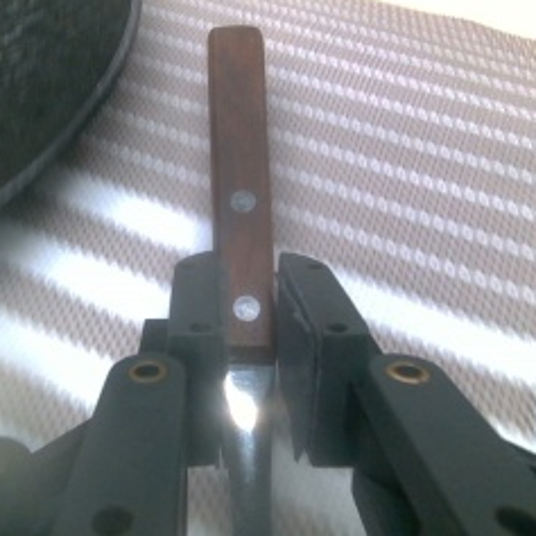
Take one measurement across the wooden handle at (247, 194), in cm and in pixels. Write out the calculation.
Actual size ~ 1.1 cm
Opposite edges: (212, 196), (269, 194)
Size in the image = sqrt((269 - 212)**2 + (196 - 194)**2) = 57 px
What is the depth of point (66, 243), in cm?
12.9
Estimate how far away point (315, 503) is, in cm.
9.3
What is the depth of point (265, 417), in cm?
8.7
